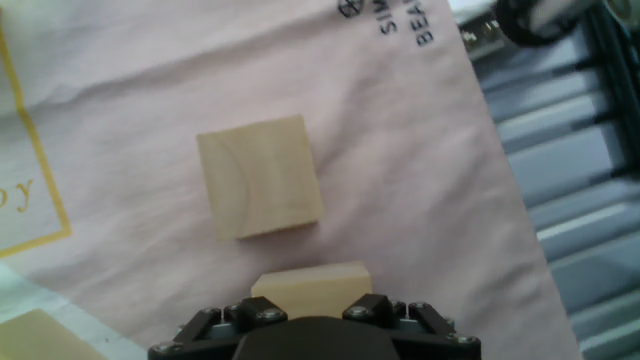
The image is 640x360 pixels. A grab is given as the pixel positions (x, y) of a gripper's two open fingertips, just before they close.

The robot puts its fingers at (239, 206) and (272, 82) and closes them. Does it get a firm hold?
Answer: No

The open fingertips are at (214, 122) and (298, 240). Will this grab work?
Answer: Yes

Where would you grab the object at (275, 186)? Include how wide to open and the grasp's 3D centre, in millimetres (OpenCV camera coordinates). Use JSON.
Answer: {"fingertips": [[196, 194], [328, 166]], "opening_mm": 82, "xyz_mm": [-36, 2, 275]}

